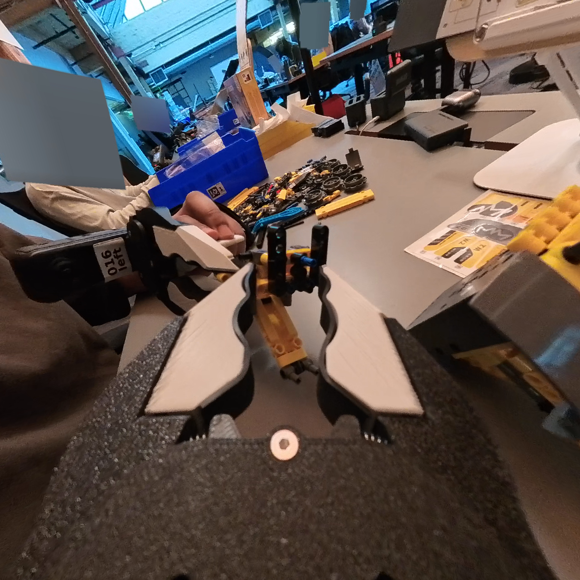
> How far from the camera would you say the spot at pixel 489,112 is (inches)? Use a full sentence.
Looking through the camera, the spot at pixel 489,112 is about 16.3 inches away.
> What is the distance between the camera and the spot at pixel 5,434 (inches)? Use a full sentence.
In camera coordinates, the spot at pixel 5,434 has a depth of 7.7 inches.
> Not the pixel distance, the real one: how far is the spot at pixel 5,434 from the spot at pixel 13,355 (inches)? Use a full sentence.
The vector from the spot at pixel 5,434 to the spot at pixel 13,355 has a length of 2.8 inches.
